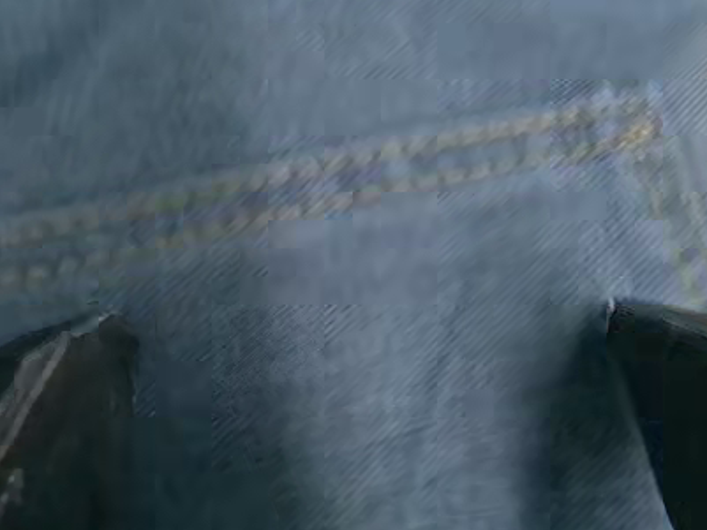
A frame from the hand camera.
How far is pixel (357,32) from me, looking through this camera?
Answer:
10.5 cm
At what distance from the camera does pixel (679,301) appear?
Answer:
10.8 cm
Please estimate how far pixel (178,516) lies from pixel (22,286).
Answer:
3.8 cm
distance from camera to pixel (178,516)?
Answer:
8.9 cm
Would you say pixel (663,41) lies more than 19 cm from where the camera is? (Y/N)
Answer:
N
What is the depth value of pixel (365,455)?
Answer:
9.4 cm
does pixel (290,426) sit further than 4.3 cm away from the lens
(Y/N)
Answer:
Y
